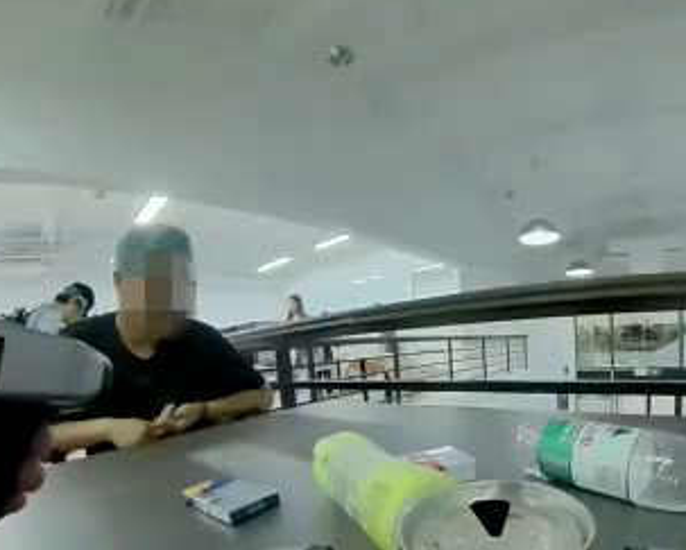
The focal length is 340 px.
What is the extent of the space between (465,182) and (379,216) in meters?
1.642

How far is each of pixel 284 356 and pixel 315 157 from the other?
8.800 feet

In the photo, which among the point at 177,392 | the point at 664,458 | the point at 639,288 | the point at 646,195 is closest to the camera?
the point at 664,458

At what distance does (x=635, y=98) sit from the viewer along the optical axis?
2.898 m

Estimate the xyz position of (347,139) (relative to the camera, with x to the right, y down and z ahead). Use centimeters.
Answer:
(0.2, -144.2, 384.2)

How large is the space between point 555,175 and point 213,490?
5.322 metres

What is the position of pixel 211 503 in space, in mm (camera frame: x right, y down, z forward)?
(-138, 199, 285)

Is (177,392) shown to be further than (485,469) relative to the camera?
Yes

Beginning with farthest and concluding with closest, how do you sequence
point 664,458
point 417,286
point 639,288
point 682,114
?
point 417,286
point 682,114
point 639,288
point 664,458

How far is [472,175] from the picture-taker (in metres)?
4.807

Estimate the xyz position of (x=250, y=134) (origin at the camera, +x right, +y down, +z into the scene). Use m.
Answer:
(-0.830, -1.220, 3.188)

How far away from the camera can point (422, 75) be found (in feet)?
11.240

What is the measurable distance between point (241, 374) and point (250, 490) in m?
0.791

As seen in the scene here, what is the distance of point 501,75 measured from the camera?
3237 millimetres

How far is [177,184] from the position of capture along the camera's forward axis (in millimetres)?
2829

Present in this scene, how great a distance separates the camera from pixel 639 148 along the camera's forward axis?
3398 millimetres

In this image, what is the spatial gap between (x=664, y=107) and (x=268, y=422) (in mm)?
4764

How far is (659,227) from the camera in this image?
412.7cm

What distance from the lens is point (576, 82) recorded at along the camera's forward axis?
9.972 ft

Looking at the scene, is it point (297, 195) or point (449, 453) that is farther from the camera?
point (297, 195)

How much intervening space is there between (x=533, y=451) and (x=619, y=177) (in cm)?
535.7

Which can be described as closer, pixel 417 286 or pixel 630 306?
pixel 630 306

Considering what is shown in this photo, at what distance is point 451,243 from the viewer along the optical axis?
17.206 ft
